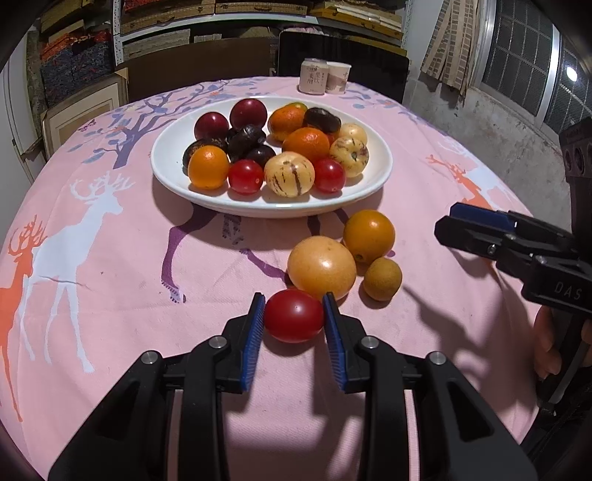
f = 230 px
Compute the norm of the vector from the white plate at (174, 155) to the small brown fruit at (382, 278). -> About 23cm.
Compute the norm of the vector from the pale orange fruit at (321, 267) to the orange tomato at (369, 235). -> About 4cm.
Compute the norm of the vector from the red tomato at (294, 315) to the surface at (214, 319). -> About 5cm.
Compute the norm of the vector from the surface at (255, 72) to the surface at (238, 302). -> About 137cm.
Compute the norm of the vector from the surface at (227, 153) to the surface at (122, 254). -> About 13cm.
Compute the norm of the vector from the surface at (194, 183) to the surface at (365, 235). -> About 14cm.
